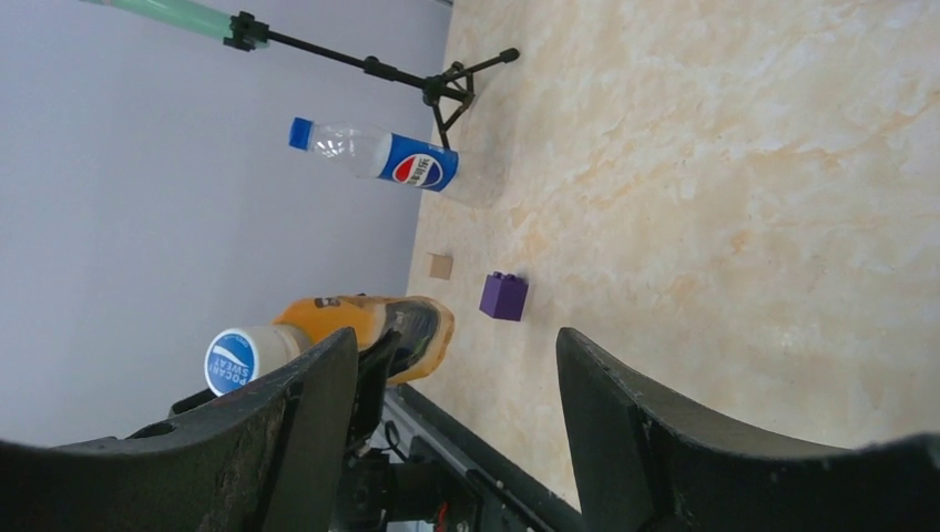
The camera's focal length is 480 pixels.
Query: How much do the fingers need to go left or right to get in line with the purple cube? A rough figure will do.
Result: 0.04 m right
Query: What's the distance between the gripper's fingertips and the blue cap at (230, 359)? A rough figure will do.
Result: 0.10 m
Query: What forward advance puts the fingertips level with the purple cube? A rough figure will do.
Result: 0.21 m
